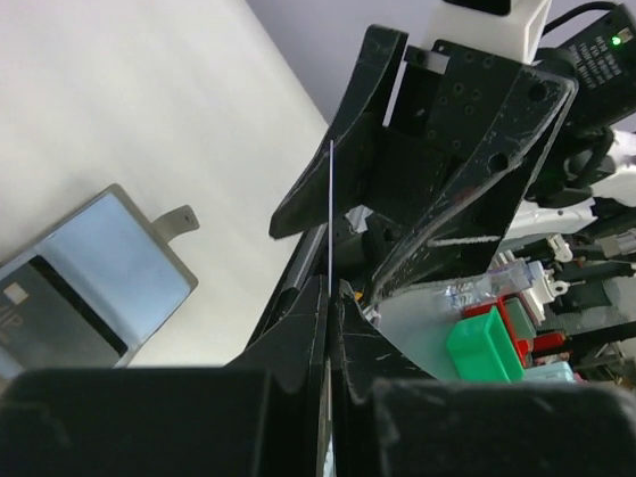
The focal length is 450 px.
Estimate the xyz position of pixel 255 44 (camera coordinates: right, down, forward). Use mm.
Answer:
(-90, -277, 632)

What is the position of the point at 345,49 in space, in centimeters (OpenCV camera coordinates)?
(4.4, -30.7, 71.6)

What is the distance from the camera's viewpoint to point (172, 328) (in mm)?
356

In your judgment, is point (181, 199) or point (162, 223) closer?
point (162, 223)

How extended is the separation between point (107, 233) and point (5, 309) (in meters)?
0.086

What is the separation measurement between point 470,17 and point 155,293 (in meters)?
0.279

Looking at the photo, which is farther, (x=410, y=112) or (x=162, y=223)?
(x=162, y=223)

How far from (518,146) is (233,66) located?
0.458 meters

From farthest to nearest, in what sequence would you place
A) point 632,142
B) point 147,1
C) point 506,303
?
point 506,303 → point 147,1 → point 632,142

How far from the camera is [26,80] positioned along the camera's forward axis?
0.327 m

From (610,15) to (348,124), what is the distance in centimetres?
15.8

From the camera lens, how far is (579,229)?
1.732ft

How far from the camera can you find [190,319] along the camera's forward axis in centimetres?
37.4

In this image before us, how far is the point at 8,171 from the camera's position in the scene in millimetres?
294

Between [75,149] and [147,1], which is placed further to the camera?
[147,1]

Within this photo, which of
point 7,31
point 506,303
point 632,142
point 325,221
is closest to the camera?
point 325,221

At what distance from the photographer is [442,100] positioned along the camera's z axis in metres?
0.224

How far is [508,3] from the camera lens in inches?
7.90

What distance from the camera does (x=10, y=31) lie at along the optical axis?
1.083 feet

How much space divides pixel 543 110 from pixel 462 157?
4.7 centimetres

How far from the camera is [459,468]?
0.097 feet

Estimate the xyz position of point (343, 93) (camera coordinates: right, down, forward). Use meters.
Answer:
(0.043, -0.249, 0.761)

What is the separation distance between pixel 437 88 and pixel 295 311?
0.558 ft
